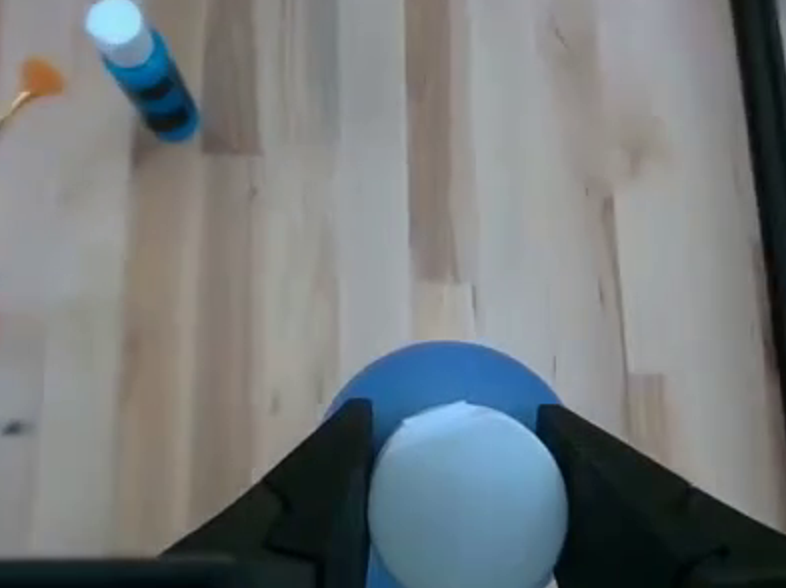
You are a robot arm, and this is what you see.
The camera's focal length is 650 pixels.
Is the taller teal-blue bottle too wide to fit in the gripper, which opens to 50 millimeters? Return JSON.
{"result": false}
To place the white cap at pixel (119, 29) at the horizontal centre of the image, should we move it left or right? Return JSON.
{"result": "right"}
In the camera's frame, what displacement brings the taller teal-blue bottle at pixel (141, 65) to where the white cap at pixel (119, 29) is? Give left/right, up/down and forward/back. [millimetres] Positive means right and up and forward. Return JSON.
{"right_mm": -4, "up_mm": 10, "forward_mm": -19}
